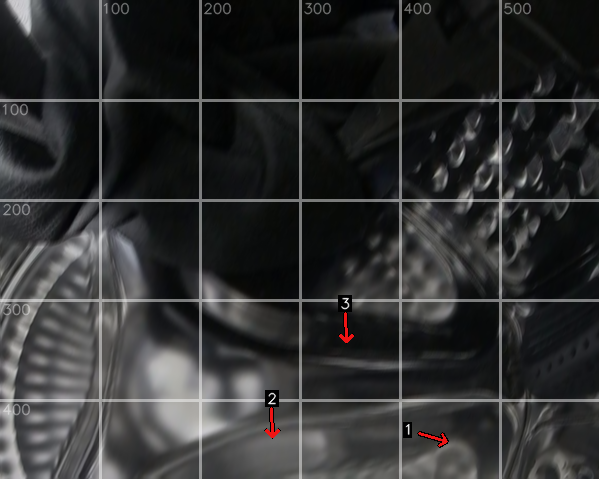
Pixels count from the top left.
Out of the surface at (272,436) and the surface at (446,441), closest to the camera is the surface at (272,436).
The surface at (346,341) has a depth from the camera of 167 millimeters.
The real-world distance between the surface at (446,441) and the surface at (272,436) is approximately 124 millimeters.
